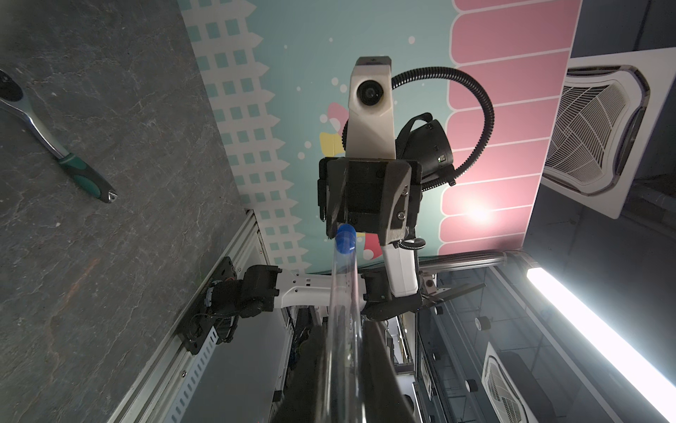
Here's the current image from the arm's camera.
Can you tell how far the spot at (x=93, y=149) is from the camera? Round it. roughly 31 cm
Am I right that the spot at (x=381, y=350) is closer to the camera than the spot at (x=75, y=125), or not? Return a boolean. true
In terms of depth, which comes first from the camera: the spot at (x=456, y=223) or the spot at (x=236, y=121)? the spot at (x=236, y=121)
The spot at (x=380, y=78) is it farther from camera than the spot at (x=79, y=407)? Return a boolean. false
